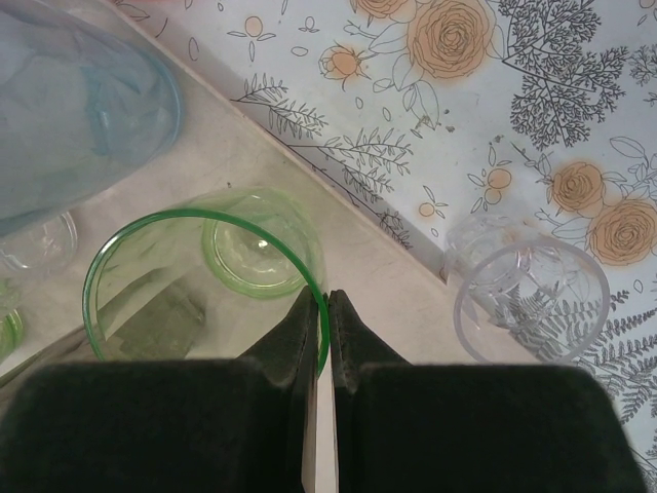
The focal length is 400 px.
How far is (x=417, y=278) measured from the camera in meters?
0.241

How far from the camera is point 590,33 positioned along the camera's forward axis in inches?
7.63

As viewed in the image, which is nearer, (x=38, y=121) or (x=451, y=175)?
(x=38, y=121)

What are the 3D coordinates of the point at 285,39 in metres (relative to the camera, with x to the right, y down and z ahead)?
(-0.023, -0.104, 0.203)

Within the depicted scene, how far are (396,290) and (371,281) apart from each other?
1.6 centimetres

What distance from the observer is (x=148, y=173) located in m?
0.229

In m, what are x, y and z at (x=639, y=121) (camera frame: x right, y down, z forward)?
(0.159, -0.063, 0.206)

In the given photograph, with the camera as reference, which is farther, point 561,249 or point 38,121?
point 561,249

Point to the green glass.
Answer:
(257, 252)

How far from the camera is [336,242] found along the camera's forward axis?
236mm

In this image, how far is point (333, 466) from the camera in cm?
7.1

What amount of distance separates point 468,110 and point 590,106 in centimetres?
6.2

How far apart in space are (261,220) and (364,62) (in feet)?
0.375

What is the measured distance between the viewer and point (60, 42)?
0.388 ft

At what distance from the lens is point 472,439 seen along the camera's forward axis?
0.102 ft

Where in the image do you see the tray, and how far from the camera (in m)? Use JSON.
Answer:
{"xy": [380, 293], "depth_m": 0.245}

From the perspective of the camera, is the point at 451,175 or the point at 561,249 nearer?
the point at 561,249

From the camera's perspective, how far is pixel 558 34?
19.5 cm

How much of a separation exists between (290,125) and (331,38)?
48 mm
